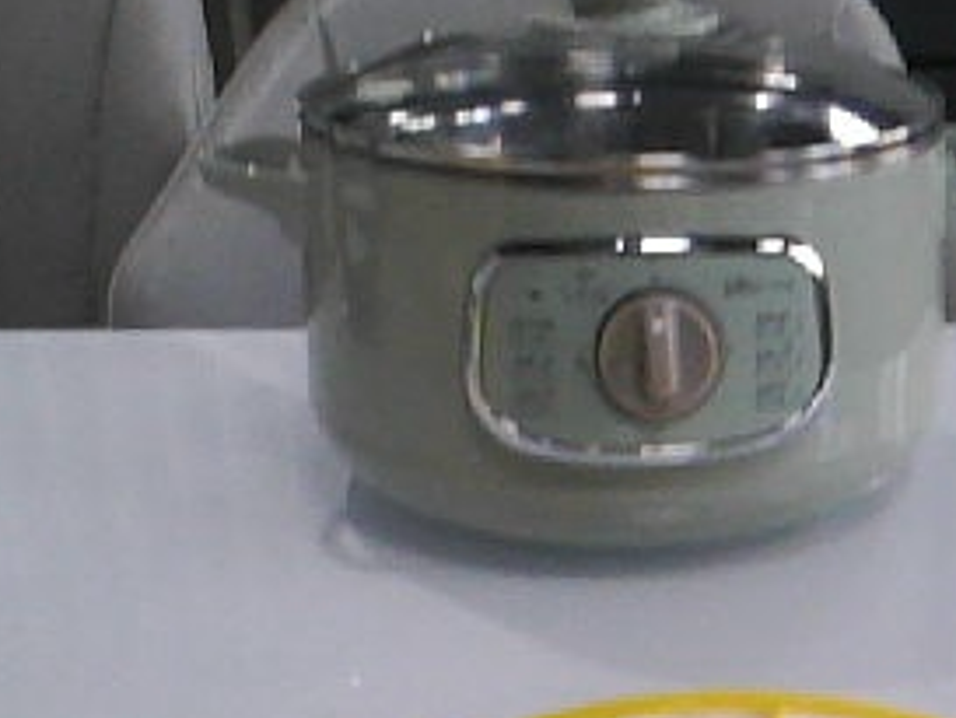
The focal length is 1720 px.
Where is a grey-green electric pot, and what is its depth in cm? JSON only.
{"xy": [625, 239], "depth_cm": 55.1}
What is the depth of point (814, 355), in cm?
58.1
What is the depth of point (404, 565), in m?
0.623
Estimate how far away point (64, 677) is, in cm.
54.6
